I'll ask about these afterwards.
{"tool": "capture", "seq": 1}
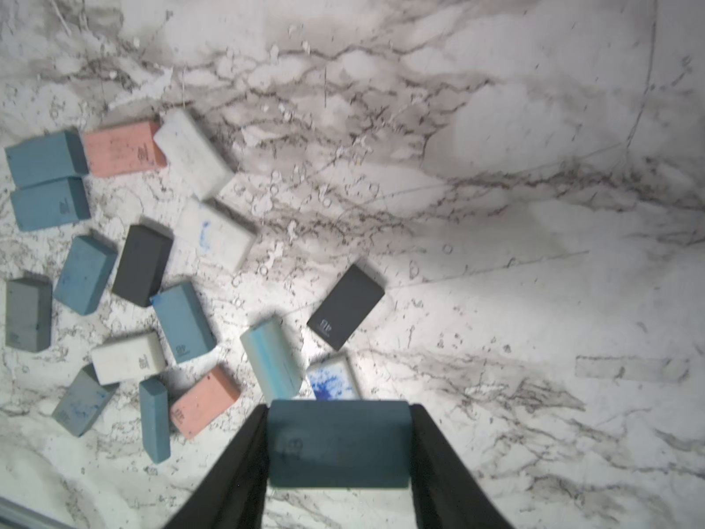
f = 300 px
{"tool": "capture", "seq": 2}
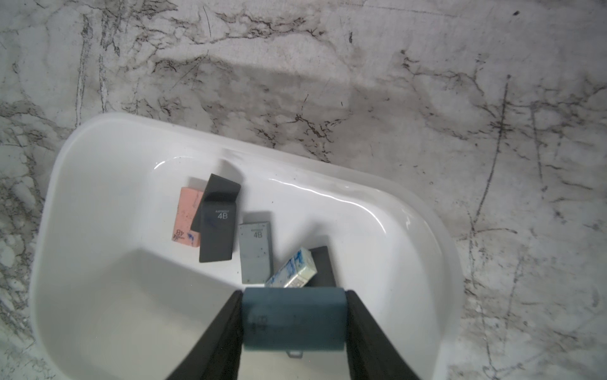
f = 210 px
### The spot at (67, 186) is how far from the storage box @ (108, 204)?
3.0 centimeters.

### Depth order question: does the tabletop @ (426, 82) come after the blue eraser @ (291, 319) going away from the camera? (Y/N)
Y.

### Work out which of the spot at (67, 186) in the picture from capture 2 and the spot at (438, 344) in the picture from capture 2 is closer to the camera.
The spot at (438, 344) in the picture from capture 2.

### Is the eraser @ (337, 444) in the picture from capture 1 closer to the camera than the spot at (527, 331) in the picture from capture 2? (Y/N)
Y.

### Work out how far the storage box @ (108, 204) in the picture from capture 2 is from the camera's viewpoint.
17.1 centimeters.

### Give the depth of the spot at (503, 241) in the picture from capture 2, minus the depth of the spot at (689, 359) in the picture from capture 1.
-2.6 centimeters.

